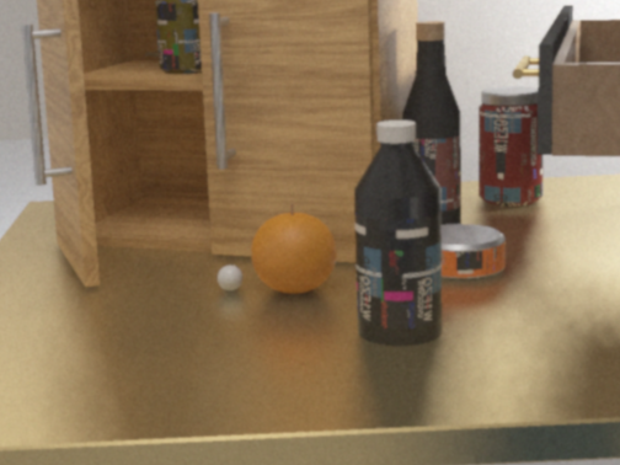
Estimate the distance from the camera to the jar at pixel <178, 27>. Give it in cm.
118.7
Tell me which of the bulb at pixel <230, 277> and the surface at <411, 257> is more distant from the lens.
bulb at pixel <230, 277>
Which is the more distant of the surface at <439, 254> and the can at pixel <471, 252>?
can at pixel <471, 252>
